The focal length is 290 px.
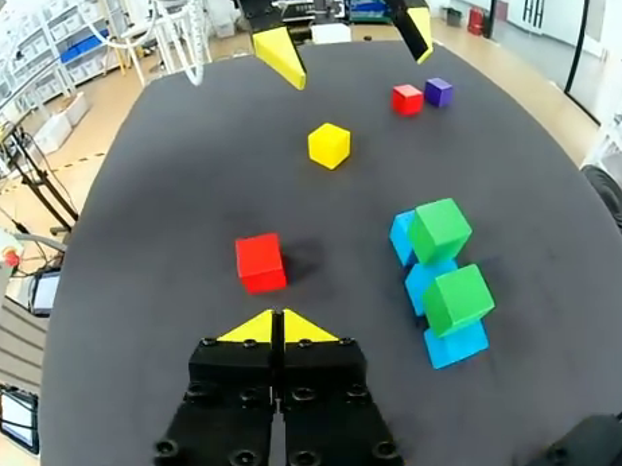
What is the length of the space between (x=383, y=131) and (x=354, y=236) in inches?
6.08

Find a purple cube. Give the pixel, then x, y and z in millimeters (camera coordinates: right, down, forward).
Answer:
(438, 92), at (180, -188, 330)

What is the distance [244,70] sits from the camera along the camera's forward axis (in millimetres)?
443

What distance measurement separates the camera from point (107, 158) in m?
0.327

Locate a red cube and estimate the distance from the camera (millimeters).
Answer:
(260, 261), 190 millimeters

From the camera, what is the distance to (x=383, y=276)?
0.212m

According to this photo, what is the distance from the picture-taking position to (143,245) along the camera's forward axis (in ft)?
0.776

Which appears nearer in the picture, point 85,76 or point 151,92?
point 151,92

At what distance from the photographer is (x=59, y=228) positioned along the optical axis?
1194 mm

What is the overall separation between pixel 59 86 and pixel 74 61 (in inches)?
19.88

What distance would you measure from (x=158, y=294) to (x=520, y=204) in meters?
0.358

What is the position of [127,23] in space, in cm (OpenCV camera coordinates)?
(-258.7, -296.7, 259.0)

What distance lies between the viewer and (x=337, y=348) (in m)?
0.083

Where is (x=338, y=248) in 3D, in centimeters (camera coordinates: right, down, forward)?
(2.2, 1.3, 22.9)

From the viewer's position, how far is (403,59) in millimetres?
447

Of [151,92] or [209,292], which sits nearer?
[209,292]

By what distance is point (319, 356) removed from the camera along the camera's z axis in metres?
0.078

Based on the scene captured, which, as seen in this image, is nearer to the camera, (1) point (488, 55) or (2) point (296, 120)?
(2) point (296, 120)

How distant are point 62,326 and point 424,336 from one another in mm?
314
